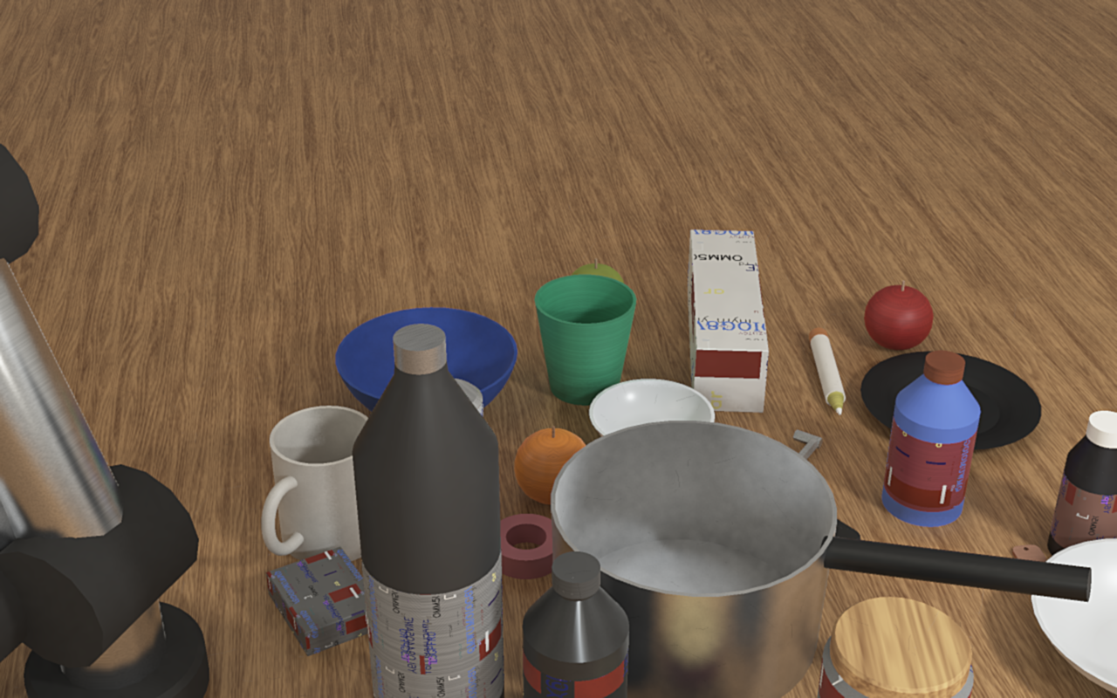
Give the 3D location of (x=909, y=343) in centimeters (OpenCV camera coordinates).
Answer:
(33.2, -0.5, 140.3)

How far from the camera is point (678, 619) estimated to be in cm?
96.9

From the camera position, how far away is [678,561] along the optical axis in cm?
115.6

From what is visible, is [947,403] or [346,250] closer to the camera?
[947,403]

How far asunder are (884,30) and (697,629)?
1430 millimetres

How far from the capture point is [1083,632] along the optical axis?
3.570 feet

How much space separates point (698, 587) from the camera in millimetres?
1130

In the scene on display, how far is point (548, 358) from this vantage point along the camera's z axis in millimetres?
1335

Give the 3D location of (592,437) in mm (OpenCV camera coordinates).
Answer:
(30, 78, 1305)

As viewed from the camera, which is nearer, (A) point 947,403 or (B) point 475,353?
(A) point 947,403

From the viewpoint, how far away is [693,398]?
131.5 centimetres

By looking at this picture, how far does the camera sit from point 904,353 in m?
1.40

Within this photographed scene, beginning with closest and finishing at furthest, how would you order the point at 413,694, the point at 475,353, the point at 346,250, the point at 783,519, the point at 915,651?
the point at 915,651 < the point at 413,694 < the point at 783,519 < the point at 475,353 < the point at 346,250

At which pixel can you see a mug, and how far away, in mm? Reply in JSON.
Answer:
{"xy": [313, 489], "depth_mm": 1119}

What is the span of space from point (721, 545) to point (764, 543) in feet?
0.13

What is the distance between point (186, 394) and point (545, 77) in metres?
0.85

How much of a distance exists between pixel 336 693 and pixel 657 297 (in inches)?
24.17

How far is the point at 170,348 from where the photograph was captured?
142.9cm

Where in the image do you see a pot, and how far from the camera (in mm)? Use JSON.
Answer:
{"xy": [735, 539], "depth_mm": 1165}
